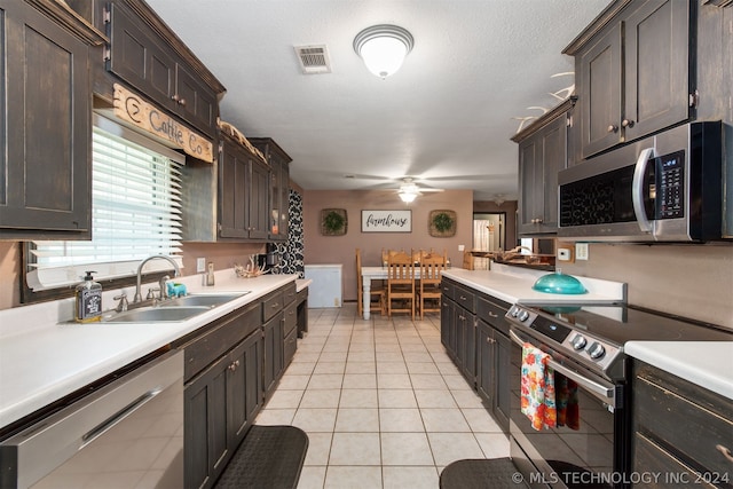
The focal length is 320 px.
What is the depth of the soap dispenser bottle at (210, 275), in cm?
262.1
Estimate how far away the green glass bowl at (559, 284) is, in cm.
212.9
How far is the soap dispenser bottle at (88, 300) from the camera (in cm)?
139.3
